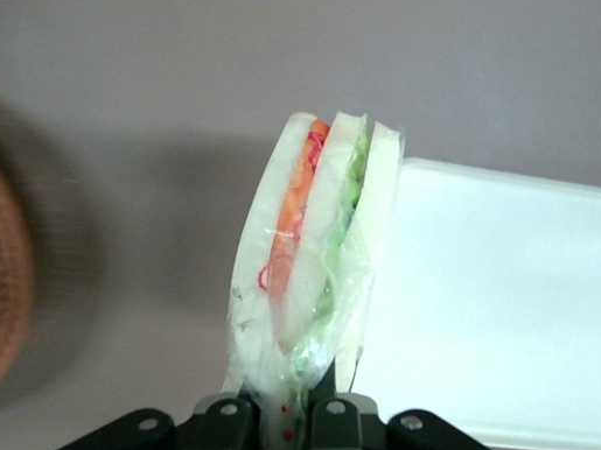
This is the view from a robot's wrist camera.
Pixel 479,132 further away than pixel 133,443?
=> yes
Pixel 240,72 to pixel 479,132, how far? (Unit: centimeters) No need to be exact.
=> Taking depth into account, pixel 240,72 and pixel 479,132 are 20 centimetres apart.
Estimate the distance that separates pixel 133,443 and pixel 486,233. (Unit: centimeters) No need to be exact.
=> The 3D distance between pixel 133,443 and pixel 486,233 comes to 36 centimetres.
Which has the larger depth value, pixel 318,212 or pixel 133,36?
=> In terms of distance to the camera, between pixel 318,212 and pixel 133,36 the larger belongs to pixel 133,36.
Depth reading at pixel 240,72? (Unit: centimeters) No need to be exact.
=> Relative to the camera, pixel 240,72 sits at a depth of 37 centimetres.
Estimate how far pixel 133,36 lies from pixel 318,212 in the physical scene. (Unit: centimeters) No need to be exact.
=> Straight-line distance, pixel 318,212 to pixel 133,36: 29 centimetres.
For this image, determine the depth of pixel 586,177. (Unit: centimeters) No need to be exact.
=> Pixel 586,177 lies at roughly 39 centimetres from the camera.
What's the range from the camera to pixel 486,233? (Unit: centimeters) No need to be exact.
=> The distance from the camera to pixel 486,233 is 39 centimetres.
